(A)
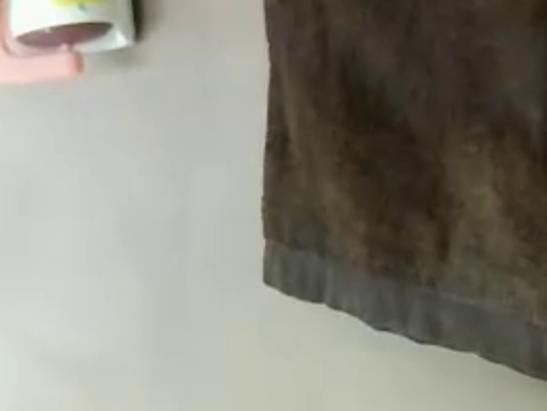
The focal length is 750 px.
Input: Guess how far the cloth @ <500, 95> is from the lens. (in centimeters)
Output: Approx. 19.8 centimeters
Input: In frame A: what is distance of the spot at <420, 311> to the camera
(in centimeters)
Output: Approx. 22.4 centimeters
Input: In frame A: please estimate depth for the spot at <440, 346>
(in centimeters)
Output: Approx. 23.6 centimeters
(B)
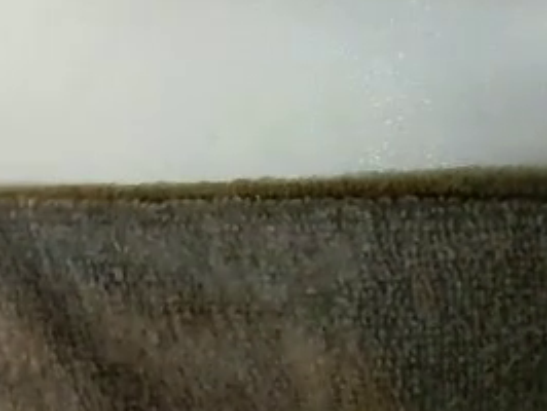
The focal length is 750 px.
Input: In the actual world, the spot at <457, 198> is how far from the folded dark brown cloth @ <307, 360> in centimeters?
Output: Approx. 3.9 centimeters
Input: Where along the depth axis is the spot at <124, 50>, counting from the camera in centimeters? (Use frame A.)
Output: Approx. 33.1 centimeters
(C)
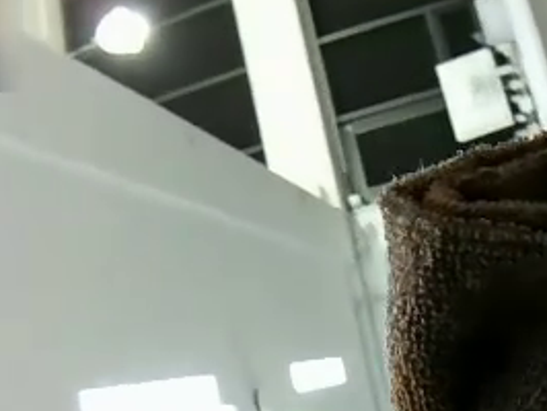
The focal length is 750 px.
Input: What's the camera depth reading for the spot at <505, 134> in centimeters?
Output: Approx. 521.1 centimeters
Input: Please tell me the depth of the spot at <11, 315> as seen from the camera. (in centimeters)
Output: Approx. 236.6 centimeters
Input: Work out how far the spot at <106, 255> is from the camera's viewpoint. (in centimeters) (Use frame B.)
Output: Approx. 13.7 centimeters
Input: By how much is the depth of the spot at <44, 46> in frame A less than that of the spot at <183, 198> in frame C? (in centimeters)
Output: 350.0 centimeters
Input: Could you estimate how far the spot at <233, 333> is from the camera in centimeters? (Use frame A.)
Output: Approx. 31.0 centimeters
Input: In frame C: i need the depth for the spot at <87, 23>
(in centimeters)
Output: Approx. 654.4 centimeters
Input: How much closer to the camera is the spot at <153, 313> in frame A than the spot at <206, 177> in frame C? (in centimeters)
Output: 381.0 centimeters
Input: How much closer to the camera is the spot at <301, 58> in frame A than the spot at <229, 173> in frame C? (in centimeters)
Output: 421.9 centimeters
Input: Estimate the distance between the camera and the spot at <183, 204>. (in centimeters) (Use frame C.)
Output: Approx. 376.9 centimeters
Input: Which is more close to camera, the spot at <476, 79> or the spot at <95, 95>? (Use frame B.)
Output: The spot at <476, 79>
